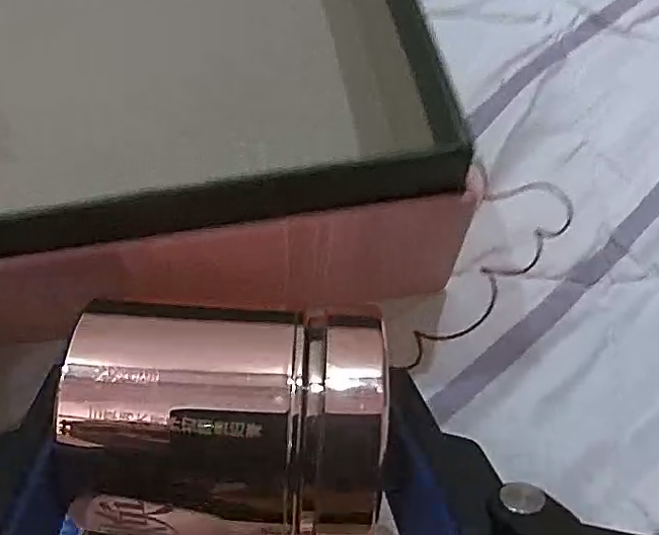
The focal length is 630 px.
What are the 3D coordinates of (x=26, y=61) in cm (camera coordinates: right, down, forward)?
(-10.9, -7.5, 20.0)

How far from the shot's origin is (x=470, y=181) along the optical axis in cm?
12.4

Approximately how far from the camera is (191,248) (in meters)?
0.124

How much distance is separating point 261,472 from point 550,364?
0.092 metres

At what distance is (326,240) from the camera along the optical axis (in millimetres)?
130

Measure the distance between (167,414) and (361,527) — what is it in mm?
36

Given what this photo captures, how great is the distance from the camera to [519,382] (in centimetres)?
15.2

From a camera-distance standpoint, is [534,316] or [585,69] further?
[585,69]

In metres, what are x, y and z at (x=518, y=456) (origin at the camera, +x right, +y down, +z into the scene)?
(0.047, 0.046, 0.144)

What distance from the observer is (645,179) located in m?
0.177

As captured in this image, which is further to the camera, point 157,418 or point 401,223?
point 401,223

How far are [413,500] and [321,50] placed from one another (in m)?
0.152

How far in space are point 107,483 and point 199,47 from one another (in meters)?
0.155

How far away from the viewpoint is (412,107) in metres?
0.150

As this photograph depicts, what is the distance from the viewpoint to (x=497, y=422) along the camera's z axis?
5.83 inches

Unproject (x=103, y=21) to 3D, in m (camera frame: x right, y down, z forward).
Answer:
(-0.081, -0.091, 0.207)

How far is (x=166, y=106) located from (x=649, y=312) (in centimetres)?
15.8

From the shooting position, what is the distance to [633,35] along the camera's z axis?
0.203m

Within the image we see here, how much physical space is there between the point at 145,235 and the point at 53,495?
54 mm

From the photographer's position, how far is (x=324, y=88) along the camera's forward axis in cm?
19.1

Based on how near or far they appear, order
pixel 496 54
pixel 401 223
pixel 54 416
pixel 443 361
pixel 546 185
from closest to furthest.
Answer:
pixel 54 416 < pixel 401 223 < pixel 443 361 < pixel 546 185 < pixel 496 54

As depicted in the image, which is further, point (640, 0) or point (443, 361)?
point (640, 0)

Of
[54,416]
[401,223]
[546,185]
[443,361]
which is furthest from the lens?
[546,185]
